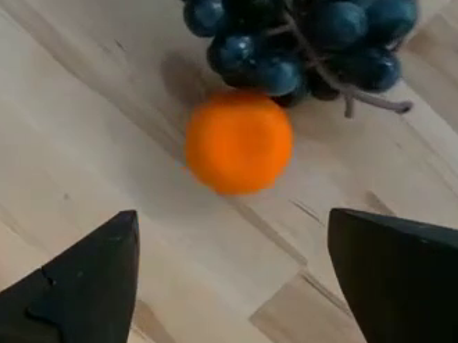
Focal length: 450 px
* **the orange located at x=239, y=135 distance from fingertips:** 6.6 centimetres
